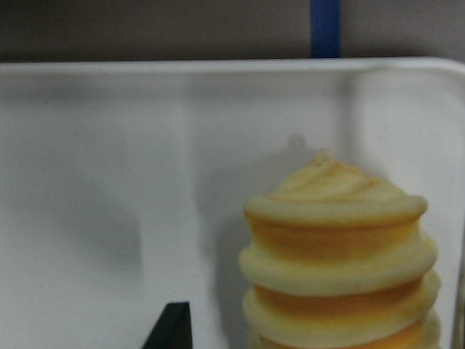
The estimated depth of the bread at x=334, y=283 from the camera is 12.7 centimeters.
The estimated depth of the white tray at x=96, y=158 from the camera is 15.6 centimeters.
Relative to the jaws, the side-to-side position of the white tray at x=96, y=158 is 7.9 centimeters left.
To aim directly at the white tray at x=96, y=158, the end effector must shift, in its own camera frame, up.
